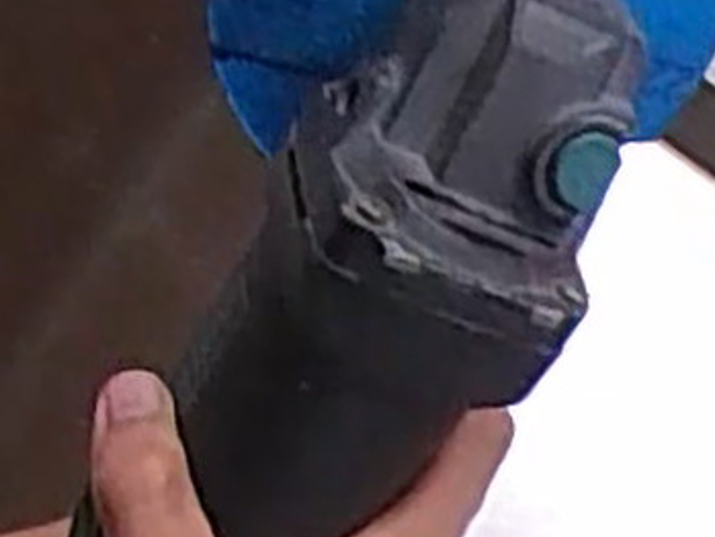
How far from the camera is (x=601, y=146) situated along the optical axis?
1.147ft

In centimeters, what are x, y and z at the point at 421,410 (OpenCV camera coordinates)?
(1.4, 3.2, 36.1)

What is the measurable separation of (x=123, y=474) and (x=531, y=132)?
0.122 meters

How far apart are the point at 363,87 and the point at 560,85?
0.140ft

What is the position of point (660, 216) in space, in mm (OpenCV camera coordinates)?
(141, -24, 743)

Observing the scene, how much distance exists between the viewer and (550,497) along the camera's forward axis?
0.713 metres

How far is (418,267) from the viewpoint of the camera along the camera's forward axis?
331 millimetres

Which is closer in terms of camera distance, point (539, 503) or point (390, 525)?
point (390, 525)

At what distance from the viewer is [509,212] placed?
349 millimetres

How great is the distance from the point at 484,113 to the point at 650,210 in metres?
0.421

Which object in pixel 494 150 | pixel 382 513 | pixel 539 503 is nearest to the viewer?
pixel 494 150

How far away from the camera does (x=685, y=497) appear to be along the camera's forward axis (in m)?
0.709

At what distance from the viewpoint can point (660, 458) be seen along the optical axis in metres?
0.715

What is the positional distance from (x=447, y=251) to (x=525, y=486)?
1.309 ft

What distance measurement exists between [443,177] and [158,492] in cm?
9.9

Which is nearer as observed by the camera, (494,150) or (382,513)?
(494,150)

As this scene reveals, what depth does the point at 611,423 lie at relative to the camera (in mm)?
721

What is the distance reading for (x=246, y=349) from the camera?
1.216 feet

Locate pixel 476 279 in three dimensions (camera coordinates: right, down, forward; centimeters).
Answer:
(2.5, 0.2, 33.6)

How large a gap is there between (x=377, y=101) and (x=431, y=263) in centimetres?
4.0

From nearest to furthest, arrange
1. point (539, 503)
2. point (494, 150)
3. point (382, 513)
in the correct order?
point (494, 150) < point (382, 513) < point (539, 503)

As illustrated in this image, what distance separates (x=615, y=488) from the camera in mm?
712
